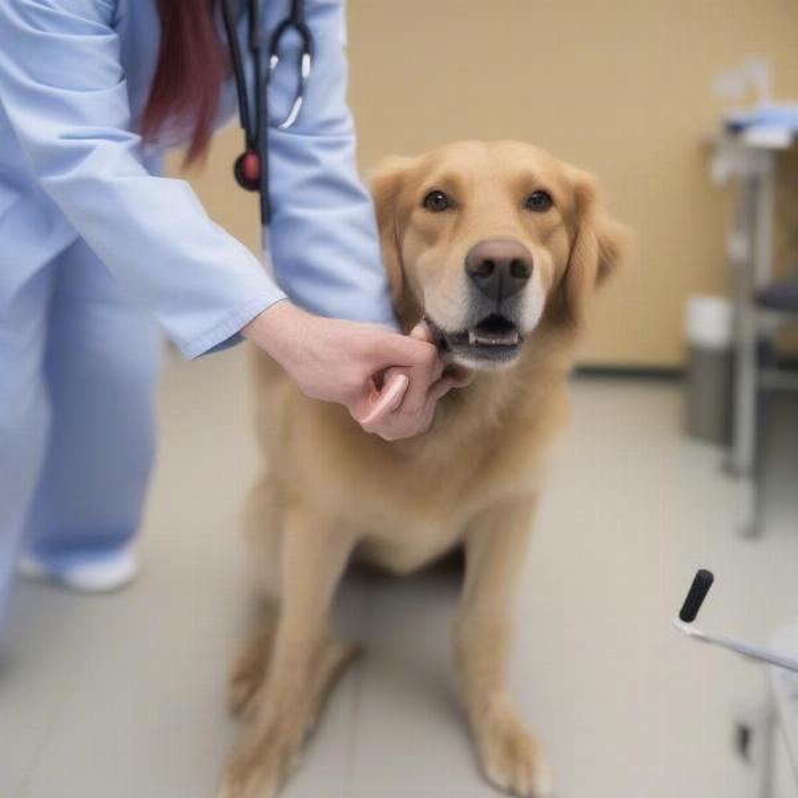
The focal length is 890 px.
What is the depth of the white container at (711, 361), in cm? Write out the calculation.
Opposite edges: (708, 294), (708, 443)
Real size ~ 37.6 cm
Apparent size = 443 - 294 = 149 px
Distance = focal length * real size / apparent size = 890 * 37.6 / 149 = 224.6 cm
